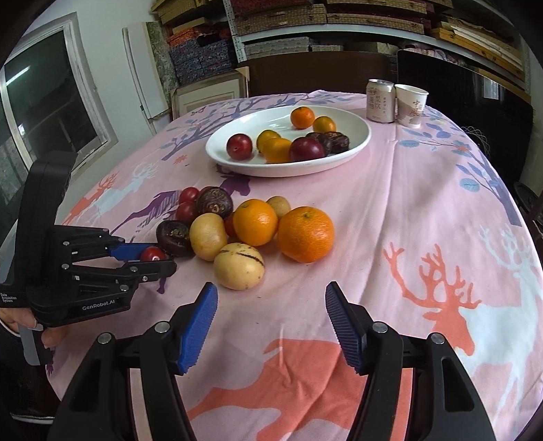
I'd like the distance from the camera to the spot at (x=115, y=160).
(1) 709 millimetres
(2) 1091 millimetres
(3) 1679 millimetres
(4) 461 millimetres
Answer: (2) 1091 millimetres
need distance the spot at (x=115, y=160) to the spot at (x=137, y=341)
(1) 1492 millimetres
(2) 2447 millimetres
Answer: (1) 1492 millimetres
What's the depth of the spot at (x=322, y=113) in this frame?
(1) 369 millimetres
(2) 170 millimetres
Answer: (1) 369 millimetres
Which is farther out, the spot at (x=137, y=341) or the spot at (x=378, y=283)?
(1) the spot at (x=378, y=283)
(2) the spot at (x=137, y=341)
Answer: (1) the spot at (x=378, y=283)
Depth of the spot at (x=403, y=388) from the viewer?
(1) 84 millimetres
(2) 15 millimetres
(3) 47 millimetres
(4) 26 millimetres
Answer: (1) 84 millimetres
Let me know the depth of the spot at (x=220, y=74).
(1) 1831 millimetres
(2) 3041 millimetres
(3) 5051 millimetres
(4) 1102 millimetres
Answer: (4) 1102 millimetres
